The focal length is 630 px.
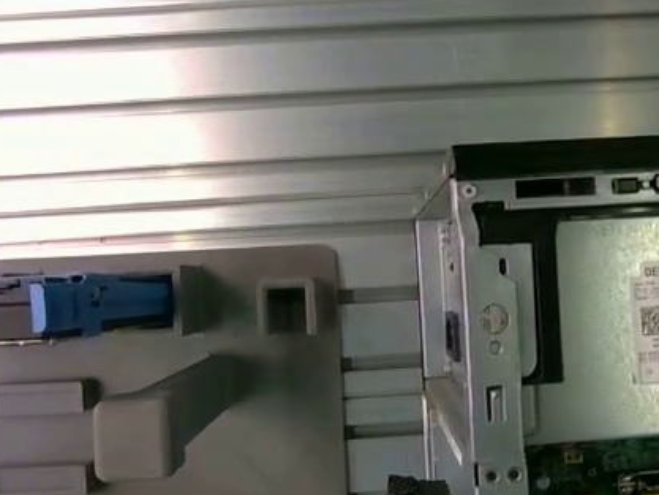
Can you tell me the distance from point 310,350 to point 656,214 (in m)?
0.213

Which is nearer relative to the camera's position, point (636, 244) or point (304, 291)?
point (636, 244)

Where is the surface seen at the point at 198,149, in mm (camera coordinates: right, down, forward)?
(-77, -58, 381)

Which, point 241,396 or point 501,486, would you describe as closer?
point 501,486

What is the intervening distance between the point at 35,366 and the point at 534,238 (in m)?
0.300

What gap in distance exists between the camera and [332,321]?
365mm

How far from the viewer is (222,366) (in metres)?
0.352

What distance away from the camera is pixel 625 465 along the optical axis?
1.105 feet

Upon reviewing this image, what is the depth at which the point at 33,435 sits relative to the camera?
0.368 metres

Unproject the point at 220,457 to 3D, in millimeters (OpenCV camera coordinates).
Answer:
(-62, 121, 364)

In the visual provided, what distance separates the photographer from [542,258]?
0.647 feet

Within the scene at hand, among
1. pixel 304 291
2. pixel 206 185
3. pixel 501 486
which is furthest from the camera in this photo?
pixel 206 185

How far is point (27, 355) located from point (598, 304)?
315 mm

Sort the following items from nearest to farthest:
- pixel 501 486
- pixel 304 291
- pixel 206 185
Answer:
pixel 501 486 < pixel 304 291 < pixel 206 185

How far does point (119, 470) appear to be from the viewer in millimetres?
227

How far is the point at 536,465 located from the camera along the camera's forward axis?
0.339 metres

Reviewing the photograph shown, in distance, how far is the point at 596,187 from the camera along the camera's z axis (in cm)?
20.0

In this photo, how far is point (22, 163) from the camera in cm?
38.7

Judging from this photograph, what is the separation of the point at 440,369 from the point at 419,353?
0.064 ft

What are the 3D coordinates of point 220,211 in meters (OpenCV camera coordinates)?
(-0.064, -0.021, 0.378)

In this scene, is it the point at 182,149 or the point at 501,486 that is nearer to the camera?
the point at 501,486

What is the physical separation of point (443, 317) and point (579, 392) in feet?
0.483

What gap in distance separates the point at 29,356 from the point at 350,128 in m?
0.228
